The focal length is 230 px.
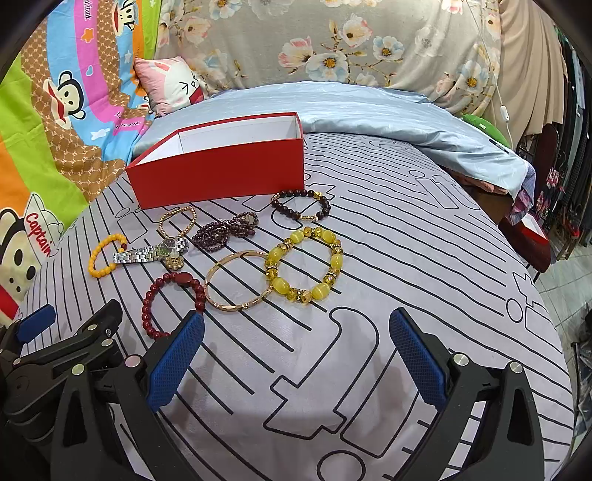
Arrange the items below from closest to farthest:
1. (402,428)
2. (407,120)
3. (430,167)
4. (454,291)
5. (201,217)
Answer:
(402,428) < (454,291) < (201,217) < (430,167) < (407,120)

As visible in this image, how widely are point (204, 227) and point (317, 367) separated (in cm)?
16.1

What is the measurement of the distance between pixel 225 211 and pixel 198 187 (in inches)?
1.95

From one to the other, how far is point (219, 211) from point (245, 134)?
20.7cm

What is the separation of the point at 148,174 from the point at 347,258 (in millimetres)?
248

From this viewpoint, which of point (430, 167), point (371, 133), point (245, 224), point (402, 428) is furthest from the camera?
point (371, 133)

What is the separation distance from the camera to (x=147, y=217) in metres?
0.248

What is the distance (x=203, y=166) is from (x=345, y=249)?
0.177m

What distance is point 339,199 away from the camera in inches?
9.89

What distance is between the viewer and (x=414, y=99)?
0.900m

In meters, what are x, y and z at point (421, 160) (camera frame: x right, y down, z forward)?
(0.226, -0.162, 0.353)

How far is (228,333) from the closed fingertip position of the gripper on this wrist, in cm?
5.4

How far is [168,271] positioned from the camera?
0.610ft

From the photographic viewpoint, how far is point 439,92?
833 mm

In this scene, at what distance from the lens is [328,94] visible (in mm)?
821

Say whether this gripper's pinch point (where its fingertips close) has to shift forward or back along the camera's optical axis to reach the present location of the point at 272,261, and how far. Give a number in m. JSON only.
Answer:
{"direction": "forward", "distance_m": 0.053}

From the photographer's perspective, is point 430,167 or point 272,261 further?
point 430,167

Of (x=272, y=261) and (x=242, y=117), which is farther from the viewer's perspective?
(x=242, y=117)

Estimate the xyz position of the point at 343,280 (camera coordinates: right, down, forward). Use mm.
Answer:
(35, 24, 173)

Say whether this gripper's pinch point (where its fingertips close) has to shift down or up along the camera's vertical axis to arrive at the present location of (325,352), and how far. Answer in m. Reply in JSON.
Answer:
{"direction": "down", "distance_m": 0.028}

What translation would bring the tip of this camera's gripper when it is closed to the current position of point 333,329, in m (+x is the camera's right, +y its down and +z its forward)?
(0.023, 0.016, 0.015)

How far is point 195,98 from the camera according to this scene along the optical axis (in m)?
0.885

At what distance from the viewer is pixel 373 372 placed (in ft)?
0.390

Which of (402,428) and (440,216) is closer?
(402,428)

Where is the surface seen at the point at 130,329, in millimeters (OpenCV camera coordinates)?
(-132, 64, 139)

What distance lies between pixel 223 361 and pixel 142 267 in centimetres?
13.4

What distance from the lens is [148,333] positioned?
0.435 ft
